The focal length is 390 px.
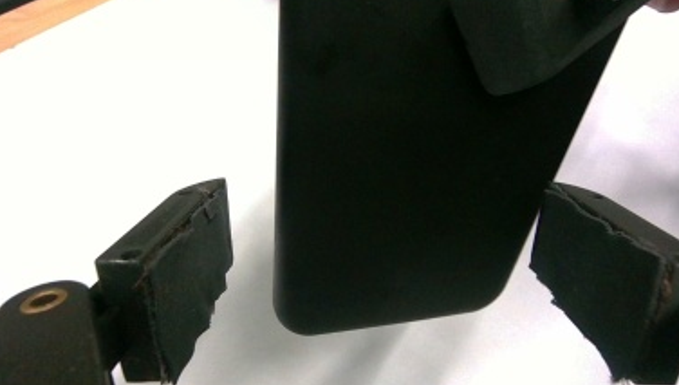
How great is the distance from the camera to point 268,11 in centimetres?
35.2

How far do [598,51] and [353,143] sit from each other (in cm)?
5.5

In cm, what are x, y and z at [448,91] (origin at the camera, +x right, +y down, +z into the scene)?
(2.3, -2.1, 8.1)

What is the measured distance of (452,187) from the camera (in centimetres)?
9.2

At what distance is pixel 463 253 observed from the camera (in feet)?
0.325

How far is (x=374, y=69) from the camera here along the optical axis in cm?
8.1

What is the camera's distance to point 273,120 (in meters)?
0.273

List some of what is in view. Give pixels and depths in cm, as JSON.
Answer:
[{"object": "case", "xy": [398, 154], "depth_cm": 8.9}]

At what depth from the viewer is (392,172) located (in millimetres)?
91

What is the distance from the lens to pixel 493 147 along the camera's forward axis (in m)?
0.088

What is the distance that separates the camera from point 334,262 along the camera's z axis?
0.098m

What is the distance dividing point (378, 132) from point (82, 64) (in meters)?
0.319

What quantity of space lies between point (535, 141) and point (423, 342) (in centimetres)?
13.0

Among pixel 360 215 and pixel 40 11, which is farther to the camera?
pixel 40 11

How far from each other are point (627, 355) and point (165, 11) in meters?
0.400

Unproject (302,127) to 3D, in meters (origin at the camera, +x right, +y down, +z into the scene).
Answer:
(-0.008, -0.014, 0.085)

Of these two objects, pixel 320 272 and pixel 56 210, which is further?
pixel 56 210

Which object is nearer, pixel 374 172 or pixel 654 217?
pixel 374 172
